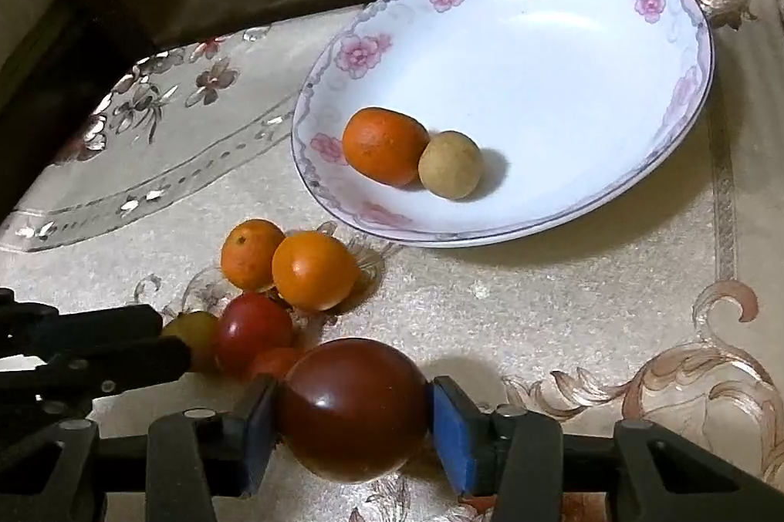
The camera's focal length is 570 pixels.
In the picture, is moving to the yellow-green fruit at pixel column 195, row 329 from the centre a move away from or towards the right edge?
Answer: Away from
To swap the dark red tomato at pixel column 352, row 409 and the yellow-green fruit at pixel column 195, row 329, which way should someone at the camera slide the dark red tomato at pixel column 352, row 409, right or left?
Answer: Left
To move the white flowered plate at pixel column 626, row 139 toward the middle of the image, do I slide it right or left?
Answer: Left
